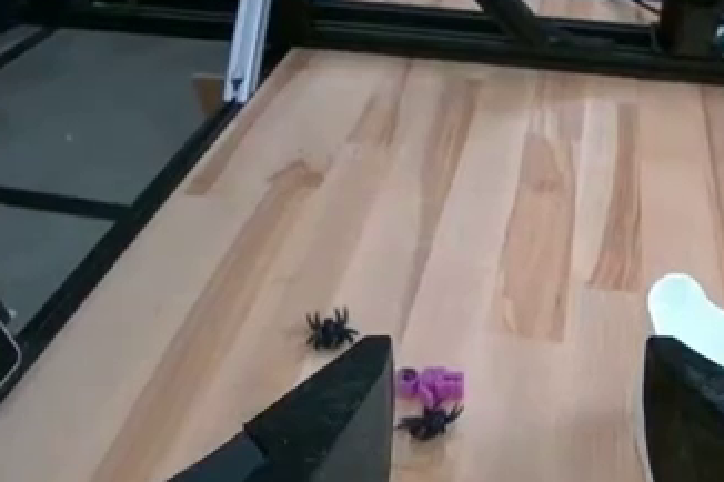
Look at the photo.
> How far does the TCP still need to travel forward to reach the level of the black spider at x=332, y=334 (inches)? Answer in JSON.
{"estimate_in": 10}
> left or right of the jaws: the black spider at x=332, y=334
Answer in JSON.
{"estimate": "left"}
